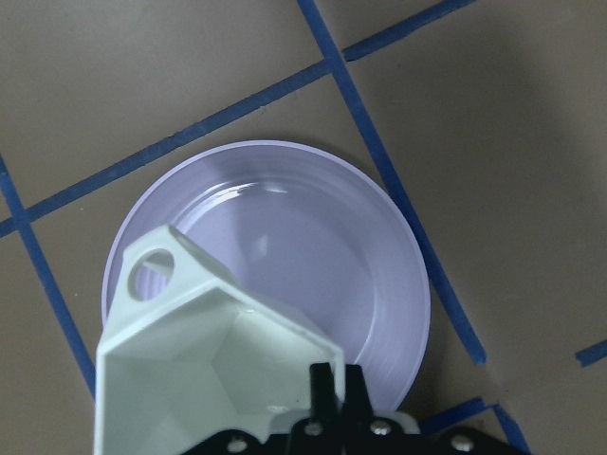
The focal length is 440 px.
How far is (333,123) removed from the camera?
286 millimetres

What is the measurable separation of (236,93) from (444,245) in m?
0.17

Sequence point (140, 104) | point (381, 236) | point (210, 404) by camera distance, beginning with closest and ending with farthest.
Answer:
point (210, 404) < point (381, 236) < point (140, 104)

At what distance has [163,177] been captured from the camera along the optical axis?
268mm

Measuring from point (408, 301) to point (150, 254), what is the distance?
153mm

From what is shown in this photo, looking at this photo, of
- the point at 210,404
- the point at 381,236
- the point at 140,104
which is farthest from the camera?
the point at 140,104

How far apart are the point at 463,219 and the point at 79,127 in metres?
0.26

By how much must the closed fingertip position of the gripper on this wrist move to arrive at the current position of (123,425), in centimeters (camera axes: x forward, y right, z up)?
(0.8, -8.3, -1.8)

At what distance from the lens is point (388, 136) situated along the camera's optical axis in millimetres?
283

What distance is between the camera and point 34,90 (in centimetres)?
30.0

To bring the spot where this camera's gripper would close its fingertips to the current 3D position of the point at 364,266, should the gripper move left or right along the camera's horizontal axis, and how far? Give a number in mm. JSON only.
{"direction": "right", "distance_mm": 25}

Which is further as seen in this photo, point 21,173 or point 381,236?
point 21,173

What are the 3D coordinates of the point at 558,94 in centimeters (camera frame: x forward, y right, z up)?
(27.6, 15.8, 8.4)

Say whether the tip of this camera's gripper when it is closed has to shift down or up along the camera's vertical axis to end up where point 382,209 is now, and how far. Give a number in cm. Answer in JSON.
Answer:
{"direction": "up", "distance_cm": 6.9}

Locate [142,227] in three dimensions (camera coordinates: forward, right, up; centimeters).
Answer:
(27.8, -10.5, 0.0)

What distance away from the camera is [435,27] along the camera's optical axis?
0.921 ft

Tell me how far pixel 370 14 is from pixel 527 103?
0.379ft

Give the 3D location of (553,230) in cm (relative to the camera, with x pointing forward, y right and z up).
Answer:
(27.6, 15.5, -0.3)

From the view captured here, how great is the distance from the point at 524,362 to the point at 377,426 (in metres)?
0.21

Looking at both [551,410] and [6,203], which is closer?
[551,410]

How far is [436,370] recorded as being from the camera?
0.28 metres

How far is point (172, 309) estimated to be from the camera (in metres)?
0.18

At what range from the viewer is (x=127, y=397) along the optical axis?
0.578ft

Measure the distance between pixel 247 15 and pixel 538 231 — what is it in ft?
0.77

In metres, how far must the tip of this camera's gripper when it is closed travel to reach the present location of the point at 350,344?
0.13

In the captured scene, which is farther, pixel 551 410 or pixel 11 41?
pixel 11 41

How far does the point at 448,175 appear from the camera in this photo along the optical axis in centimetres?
28.1
